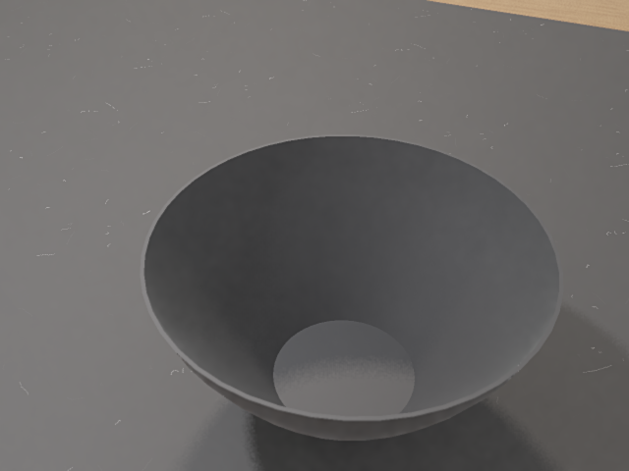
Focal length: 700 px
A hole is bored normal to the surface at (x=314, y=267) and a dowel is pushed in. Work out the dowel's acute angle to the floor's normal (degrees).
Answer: 55 deg.
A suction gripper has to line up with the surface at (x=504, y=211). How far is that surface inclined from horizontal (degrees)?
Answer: 72 deg.
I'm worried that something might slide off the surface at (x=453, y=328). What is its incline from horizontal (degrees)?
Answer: 55 deg.
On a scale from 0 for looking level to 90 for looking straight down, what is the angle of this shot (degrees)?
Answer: 40 deg.
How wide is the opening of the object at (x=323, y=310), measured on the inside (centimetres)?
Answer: 14 cm.
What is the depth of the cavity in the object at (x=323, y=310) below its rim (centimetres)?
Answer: 7 cm.
